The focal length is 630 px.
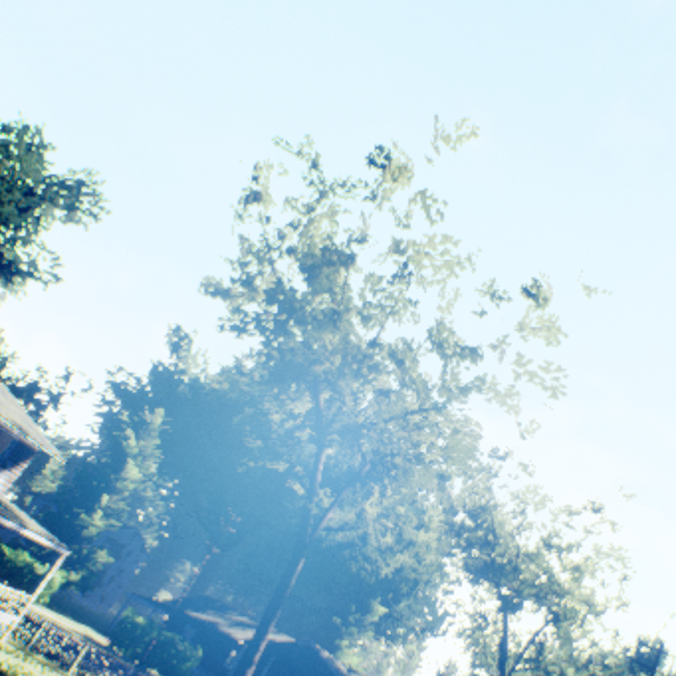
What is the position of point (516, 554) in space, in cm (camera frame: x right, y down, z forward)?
(1506, 1833, 4969)

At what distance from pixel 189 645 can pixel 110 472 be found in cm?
1949

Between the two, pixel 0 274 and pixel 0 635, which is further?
pixel 0 274

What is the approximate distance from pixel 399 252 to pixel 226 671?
44.5m

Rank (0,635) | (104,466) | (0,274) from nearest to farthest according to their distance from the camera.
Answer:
(0,635) → (0,274) → (104,466)

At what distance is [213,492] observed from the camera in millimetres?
68893

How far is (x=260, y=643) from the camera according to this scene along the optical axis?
76.6 feet

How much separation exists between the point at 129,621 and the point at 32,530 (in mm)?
21717

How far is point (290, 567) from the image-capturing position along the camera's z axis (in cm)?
2484

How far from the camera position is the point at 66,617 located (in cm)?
5097

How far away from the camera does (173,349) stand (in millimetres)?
81471

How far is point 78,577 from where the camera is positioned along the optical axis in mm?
53668

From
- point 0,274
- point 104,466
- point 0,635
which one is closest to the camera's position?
point 0,635

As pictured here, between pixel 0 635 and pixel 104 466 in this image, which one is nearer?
pixel 0 635

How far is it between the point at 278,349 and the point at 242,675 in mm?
12869

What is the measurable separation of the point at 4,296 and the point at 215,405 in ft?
125

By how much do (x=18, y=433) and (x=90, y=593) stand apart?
165 feet

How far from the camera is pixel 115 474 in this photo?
59.0m

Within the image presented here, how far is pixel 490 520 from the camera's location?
51.0 metres

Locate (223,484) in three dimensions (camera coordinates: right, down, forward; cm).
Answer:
(-1219, 1655, 6996)

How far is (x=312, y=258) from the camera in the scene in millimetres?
25112

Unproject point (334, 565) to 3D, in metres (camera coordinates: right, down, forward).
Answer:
(-0.32, 25.64, 68.00)
